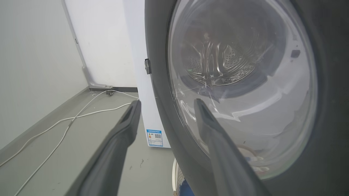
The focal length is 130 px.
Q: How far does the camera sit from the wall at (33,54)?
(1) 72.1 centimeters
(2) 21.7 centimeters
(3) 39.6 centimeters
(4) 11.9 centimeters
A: (1) 72.1 centimeters
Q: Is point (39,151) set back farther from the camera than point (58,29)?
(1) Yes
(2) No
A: (2) No
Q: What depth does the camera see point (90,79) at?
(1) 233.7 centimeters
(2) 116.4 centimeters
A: (2) 116.4 centimeters
